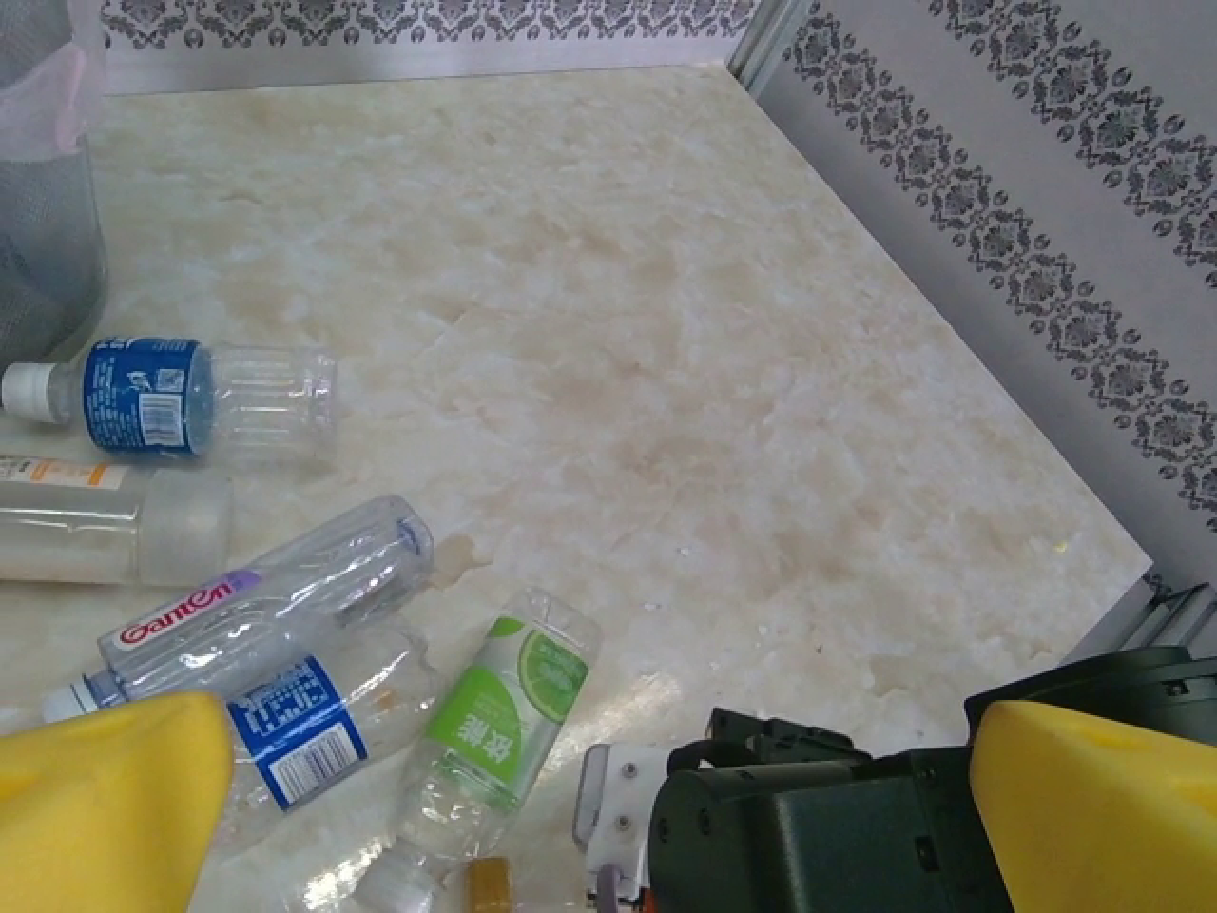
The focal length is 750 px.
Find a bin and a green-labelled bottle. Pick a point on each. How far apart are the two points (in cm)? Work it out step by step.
Bin: pixel (42, 210), depth ≈ 34.8 cm
Green-labelled bottle: pixel (499, 714), depth ≈ 35.5 cm
Gap in the image plane ≈ 32.0 cm
Depth gap = 35.5 − 34.8 = 0.7 cm
Straight-line distance = √(gap in the image plane² + depth gap²) = √(32.0² + 0.7²) = 32.0 cm
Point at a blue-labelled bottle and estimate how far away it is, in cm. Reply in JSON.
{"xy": [172, 396], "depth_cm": 37.6}
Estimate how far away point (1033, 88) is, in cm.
67.5
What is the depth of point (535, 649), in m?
0.377
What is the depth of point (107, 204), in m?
0.489
